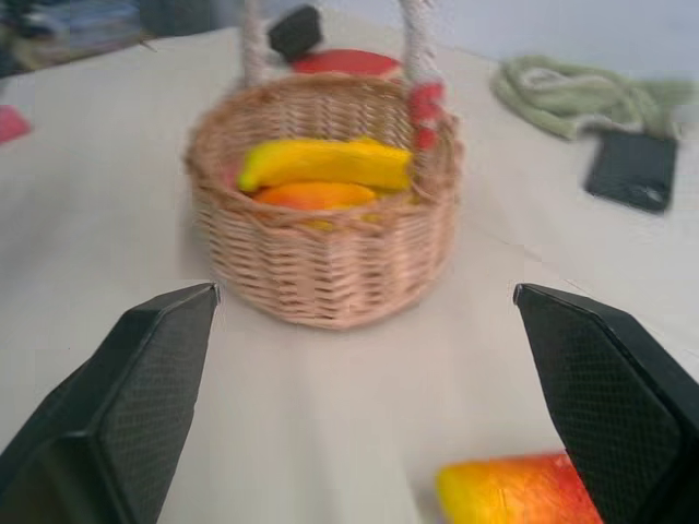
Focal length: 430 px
How far off is the surface at (409, 32) from whoever took this picture? [centimetres] A rough figure will do. Don't use digits.
=> twenty-three centimetres
Can you measure the surface at (398, 306) to the surface at (428, 42)? [centimetres] A rough figure will do. Don't use digits.
=> seventeen centimetres
How much is the distance from the surface at (673, 223) to the surface at (180, 328)? [centimetres] A rough figure will do. Don't use digits.
=> forty-five centimetres
Which has more distance from the camera: the surface at (398, 306) or the surface at (160, 456)?
=> the surface at (398, 306)
Estimate how far from the lens the surface at (673, 223) is. [centimetres] A rough figure will do. Don't use digits.
=> thirty-eight centimetres
